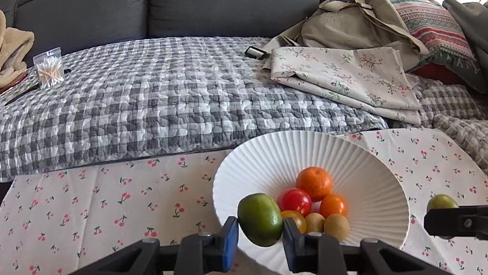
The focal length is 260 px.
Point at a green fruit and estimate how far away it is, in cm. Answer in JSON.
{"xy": [259, 214], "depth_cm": 14.8}
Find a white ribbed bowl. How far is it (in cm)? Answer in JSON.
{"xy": [267, 164], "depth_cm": 31.5}
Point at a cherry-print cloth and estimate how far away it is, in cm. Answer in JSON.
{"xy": [56, 222], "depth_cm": 24.2}
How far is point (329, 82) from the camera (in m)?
0.42
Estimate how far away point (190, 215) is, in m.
0.28
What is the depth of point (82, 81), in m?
0.40
